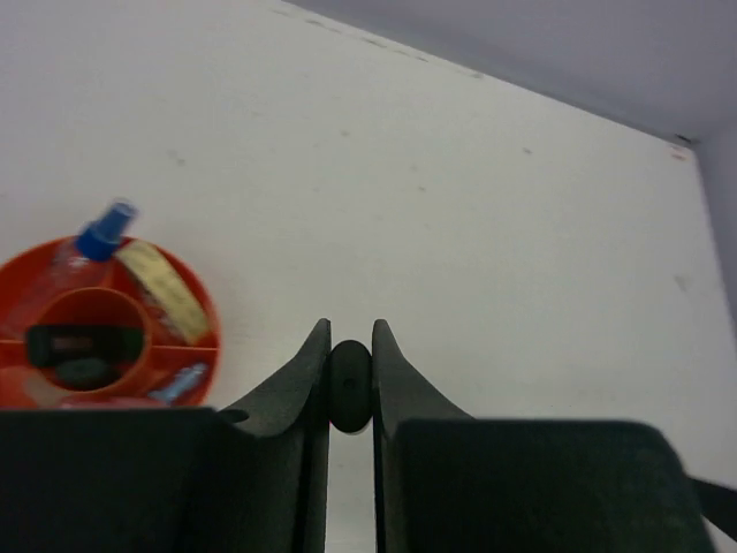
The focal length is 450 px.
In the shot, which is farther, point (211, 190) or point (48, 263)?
point (211, 190)

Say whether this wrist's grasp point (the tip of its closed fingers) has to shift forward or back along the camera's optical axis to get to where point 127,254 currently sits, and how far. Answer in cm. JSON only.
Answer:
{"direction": "forward", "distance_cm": 12.5}

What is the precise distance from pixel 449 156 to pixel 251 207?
260 millimetres

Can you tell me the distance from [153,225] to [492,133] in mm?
436

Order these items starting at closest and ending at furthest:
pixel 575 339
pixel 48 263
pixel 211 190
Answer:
pixel 48 263 < pixel 211 190 < pixel 575 339

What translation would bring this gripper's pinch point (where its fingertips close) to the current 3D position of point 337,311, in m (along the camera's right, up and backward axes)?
(-0.029, -0.007, -0.298)

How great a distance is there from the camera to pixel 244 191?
44.6 centimetres

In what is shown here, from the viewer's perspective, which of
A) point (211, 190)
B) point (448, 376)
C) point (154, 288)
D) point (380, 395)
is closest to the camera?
point (380, 395)

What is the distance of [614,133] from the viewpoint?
711 mm

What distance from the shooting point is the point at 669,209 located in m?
0.706

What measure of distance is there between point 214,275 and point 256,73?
0.238m

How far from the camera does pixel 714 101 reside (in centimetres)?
70.9

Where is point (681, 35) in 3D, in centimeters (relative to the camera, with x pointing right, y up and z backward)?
(40.9, 32.8, -59.4)

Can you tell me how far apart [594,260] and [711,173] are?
387mm

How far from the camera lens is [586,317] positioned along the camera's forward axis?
1.871ft

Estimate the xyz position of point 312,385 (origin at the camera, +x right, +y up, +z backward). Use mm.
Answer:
(-13, -22, -95)

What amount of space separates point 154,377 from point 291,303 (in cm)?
14.8

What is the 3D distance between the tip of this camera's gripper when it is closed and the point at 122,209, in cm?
20.3

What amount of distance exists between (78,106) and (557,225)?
1.830 feet

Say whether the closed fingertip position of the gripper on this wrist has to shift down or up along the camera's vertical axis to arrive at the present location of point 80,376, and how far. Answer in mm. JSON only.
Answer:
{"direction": "down", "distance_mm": 28}

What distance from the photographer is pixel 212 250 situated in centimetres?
41.7

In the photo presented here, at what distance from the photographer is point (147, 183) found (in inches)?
16.20

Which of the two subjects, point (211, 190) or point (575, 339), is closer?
point (211, 190)

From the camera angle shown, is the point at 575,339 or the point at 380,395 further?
the point at 575,339

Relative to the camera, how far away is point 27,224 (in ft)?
1.196

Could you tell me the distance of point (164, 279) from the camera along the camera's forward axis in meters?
0.269

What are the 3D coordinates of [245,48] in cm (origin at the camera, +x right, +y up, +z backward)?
(-14.4, 25.6, -49.4)
